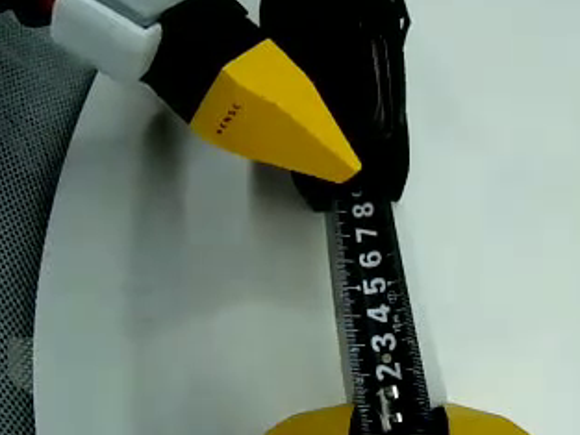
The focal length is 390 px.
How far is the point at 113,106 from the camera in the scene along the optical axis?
0.243 m

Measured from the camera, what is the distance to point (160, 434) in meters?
0.144

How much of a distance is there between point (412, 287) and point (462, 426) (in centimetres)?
6.8

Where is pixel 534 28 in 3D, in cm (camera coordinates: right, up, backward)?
(14.0, 11.7, -18.2)

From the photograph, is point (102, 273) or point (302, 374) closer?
point (302, 374)

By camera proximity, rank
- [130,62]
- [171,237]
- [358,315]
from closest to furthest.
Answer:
1. [130,62]
2. [358,315]
3. [171,237]

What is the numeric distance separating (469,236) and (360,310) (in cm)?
5.8

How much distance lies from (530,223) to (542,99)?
0.071 meters

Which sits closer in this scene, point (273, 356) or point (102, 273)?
point (273, 356)

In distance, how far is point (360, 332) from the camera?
117 millimetres

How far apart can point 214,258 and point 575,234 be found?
15.5 centimetres

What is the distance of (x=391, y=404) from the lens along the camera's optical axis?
0.343 ft

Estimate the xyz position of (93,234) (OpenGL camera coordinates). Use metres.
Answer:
(-0.109, -0.009, -0.197)

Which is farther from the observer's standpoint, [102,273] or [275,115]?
[102,273]

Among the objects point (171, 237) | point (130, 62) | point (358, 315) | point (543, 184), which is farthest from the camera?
point (171, 237)

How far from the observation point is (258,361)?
0.480 ft

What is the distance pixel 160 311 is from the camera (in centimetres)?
16.7

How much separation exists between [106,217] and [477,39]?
0.752 ft

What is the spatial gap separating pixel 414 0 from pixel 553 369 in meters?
0.231

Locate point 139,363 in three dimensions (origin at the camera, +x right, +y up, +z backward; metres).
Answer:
(-0.070, -0.063, -0.159)

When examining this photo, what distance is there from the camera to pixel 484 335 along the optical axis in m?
0.126

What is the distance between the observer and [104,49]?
9.6 centimetres

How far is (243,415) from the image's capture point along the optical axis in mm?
139
